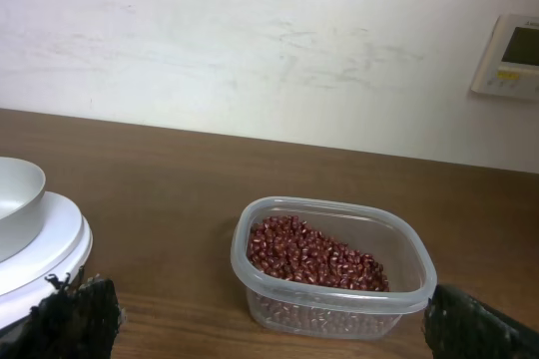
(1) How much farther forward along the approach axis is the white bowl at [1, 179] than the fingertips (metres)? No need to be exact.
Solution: Estimated 0.20m.
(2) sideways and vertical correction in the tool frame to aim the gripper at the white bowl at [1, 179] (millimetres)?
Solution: It's 263mm left and 56mm down in the gripper's frame.
